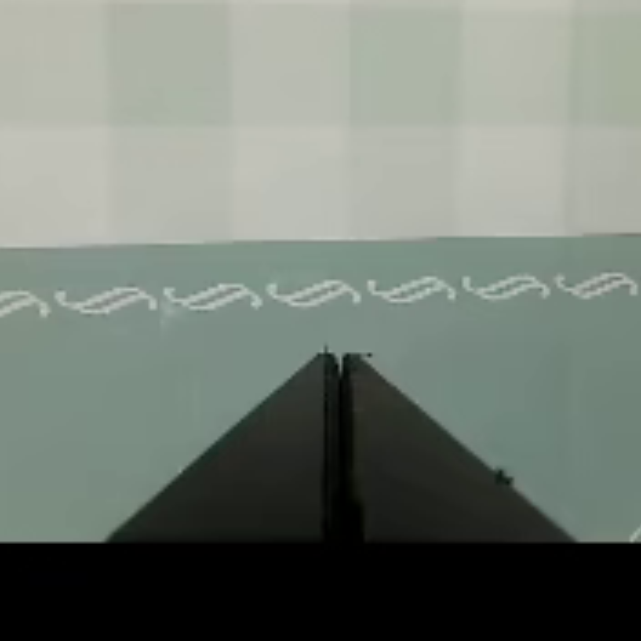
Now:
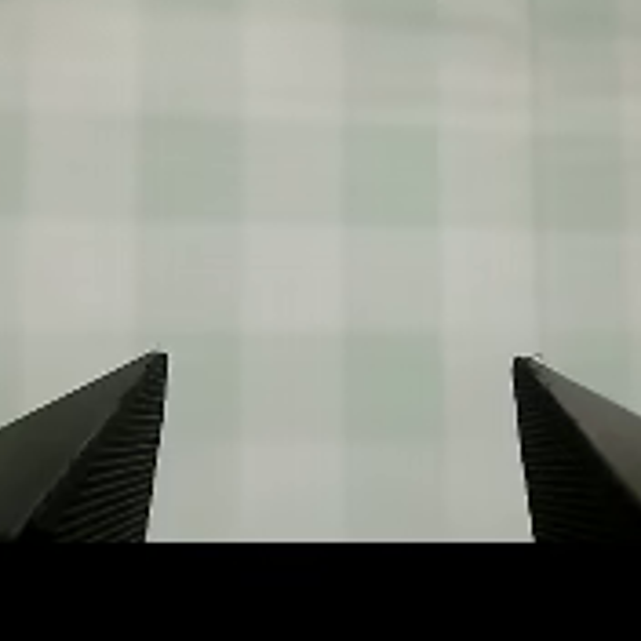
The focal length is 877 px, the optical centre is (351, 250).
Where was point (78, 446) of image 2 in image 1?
on the gripper
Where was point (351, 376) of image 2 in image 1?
[345, 80]
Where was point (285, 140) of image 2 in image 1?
out of view
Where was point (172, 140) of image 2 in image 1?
out of view
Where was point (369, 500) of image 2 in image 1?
[364, 213]
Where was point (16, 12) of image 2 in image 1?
out of view
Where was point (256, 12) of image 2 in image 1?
out of view
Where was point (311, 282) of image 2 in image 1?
out of view
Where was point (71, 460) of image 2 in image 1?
on the gripper
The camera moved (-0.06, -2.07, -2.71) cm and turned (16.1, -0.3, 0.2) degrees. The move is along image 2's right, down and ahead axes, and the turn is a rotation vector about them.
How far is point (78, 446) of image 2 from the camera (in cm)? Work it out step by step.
Match in image 1: it moves with the camera, so can't triangulate
Depth by eye ≈ 8.9 cm
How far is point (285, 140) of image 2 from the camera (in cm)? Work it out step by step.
Match in image 1: out of view, so can't triangulate
Depth by eye ≈ 33.5 cm
